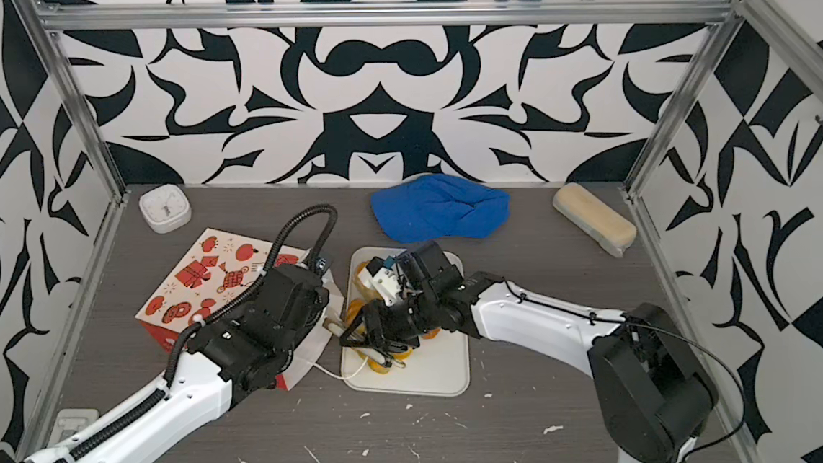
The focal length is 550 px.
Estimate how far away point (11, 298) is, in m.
0.906
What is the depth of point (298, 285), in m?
0.610
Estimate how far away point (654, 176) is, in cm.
120.1
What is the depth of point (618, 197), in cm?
123.2
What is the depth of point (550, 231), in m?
1.170
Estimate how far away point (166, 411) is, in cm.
49.6
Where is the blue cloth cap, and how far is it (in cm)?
(434, 206), 113.9 cm
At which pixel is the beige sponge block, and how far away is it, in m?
(610, 229), 1.117 m
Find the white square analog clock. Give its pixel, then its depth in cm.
(166, 208), 114.9 cm
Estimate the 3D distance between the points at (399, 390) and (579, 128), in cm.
67.1
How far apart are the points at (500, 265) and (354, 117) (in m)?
0.429
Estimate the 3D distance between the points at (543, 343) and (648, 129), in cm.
78.2
